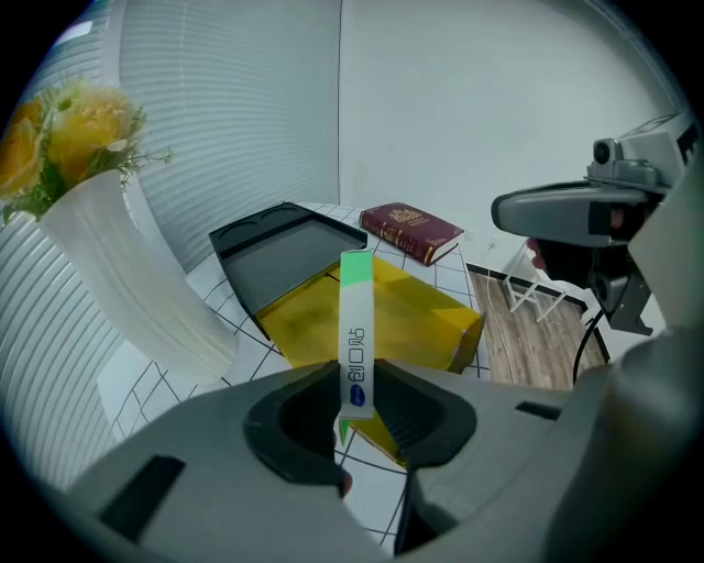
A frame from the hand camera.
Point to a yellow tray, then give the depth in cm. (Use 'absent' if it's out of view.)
(424, 310), 24.1 centimetres
